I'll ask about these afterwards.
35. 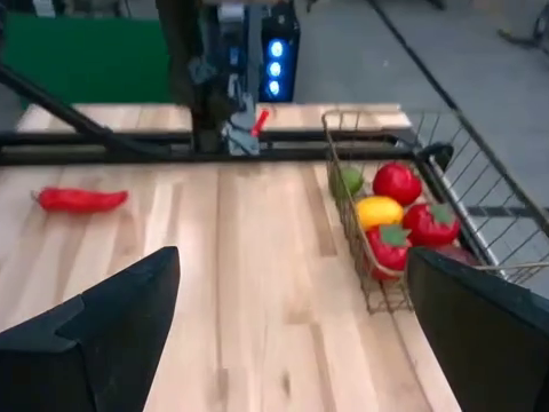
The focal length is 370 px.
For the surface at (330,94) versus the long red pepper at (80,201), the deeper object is the surface at (330,94).
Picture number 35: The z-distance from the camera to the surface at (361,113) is 0.754 metres.
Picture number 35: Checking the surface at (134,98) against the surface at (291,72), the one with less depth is the surface at (134,98).
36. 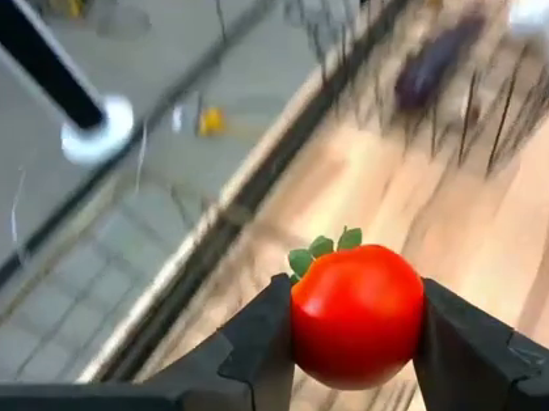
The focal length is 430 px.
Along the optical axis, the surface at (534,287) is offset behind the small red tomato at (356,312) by 0.215 metres.
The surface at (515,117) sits 0.376 metres from the camera.
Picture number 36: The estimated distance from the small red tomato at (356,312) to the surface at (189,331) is 0.283 metres.
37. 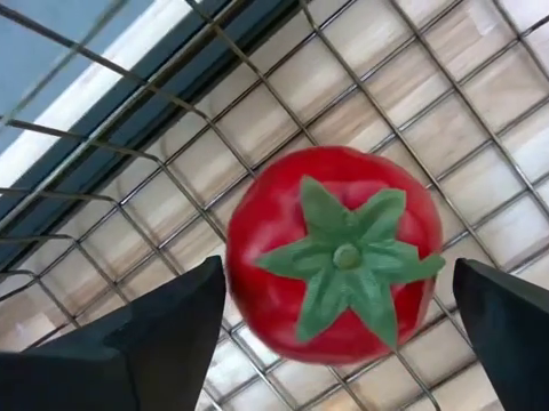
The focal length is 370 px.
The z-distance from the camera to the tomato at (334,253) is 0.095 metres.
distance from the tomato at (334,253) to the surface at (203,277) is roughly 0.033 metres
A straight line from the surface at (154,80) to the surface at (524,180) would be 0.141 metres long.
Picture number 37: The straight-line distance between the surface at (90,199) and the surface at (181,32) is 0.078 metres.
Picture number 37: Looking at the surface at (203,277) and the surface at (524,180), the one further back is the surface at (524,180).
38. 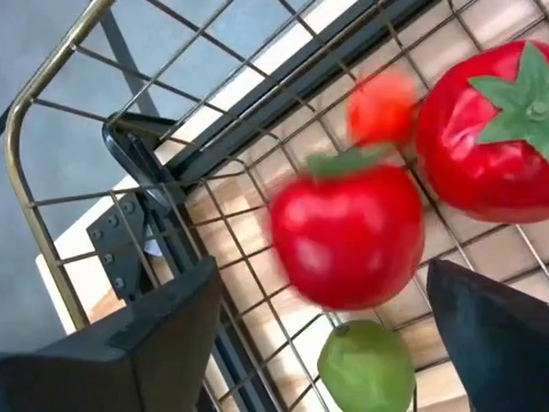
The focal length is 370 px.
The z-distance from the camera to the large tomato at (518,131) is 0.116 metres.
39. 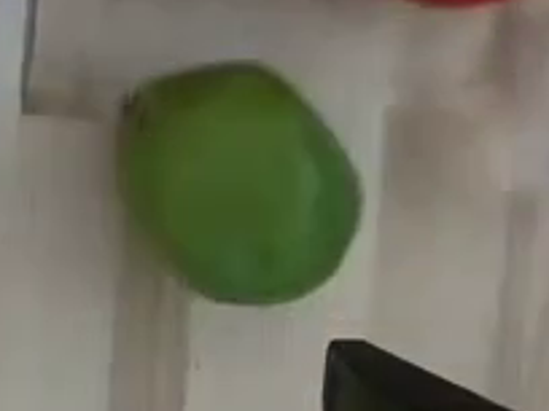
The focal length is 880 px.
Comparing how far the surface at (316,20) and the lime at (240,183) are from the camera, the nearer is the lime at (240,183).
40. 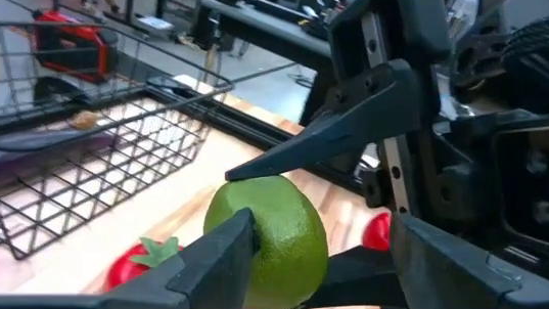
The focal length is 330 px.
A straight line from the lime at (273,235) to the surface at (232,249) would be 0.025 metres long.
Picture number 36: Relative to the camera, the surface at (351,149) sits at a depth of 0.399 metres.
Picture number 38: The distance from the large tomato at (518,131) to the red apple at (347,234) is 0.069 metres.
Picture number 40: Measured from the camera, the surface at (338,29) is 0.173 metres away.
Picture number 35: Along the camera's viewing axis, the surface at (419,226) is 0.484 metres out.
